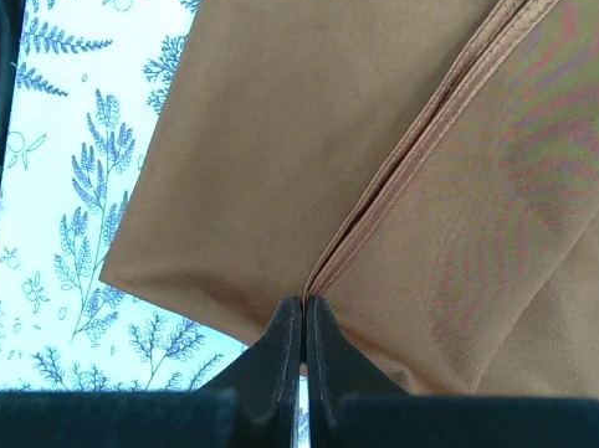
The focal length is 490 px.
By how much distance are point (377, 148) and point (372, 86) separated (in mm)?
23

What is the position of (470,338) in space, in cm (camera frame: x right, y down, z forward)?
(6.8, 4.6, 19.1)

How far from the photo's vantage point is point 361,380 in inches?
3.29

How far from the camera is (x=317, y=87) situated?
0.607 ft

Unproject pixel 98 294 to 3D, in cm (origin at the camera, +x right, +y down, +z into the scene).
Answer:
(-8.8, 3.1, 21.3)

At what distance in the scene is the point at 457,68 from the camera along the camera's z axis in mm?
178

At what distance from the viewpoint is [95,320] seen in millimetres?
216

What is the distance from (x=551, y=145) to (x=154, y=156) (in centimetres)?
14.8

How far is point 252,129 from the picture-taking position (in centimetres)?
18.8

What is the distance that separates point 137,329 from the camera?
214 mm

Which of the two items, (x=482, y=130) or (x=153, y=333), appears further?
(x=153, y=333)

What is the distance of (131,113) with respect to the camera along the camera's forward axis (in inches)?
7.84

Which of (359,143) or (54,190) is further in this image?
(54,190)

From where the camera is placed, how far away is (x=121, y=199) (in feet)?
0.674

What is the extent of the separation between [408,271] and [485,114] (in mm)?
64

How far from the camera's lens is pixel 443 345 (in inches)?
7.57

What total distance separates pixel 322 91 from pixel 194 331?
114 millimetres

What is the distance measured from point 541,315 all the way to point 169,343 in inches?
6.14

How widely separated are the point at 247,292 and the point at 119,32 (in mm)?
114

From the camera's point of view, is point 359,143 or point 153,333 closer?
point 359,143

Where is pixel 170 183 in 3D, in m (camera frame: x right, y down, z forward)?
(-0.050, -0.016, 0.190)
